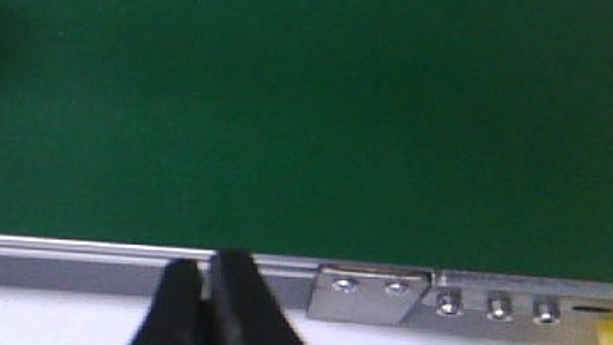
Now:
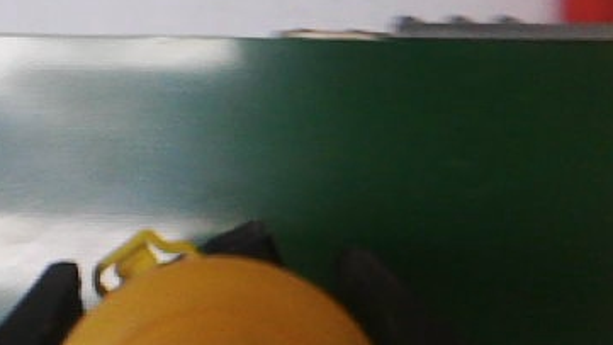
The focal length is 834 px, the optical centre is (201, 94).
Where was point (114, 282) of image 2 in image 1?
hidden
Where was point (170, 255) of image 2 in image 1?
hidden
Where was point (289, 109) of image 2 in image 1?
out of view
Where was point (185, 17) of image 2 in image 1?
out of view
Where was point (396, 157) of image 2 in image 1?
out of view
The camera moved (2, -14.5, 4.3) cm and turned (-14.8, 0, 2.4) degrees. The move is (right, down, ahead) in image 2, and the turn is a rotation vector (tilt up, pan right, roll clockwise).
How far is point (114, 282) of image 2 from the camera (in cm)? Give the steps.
Same point in image 1: hidden, so can't triangulate
Estimated depth ≈ 22.9 cm
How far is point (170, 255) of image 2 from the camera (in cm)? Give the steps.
Same point in image 1: hidden, so can't triangulate
Estimated depth ≈ 22.8 cm
